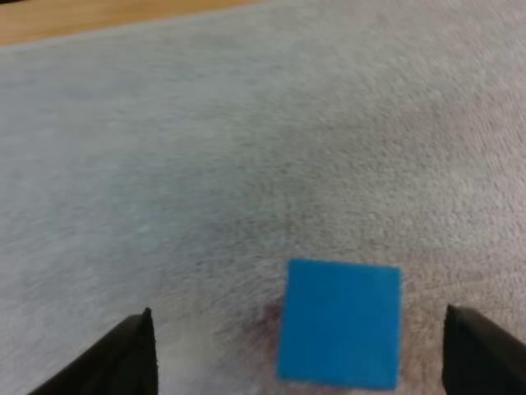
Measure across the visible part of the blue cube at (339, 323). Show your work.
Real size ≈ 3.8 cm
Edge pixels: (282, 318), (399, 329)
Apparent size = √((399 - 282)² + (329 - 318)²) = 118 px
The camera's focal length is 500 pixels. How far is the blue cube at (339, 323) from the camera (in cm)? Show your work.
Depth = focal length · real size / apparent size = 500 · 3.8 / 118 = 16.1 cm
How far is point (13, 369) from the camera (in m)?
0.238
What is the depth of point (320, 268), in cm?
17.3
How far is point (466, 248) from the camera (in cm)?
25.3
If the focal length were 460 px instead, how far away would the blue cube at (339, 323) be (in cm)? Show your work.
Depth = focal length · real size / apparent size = 460 · 3.8 / 118 = 14.8 cm
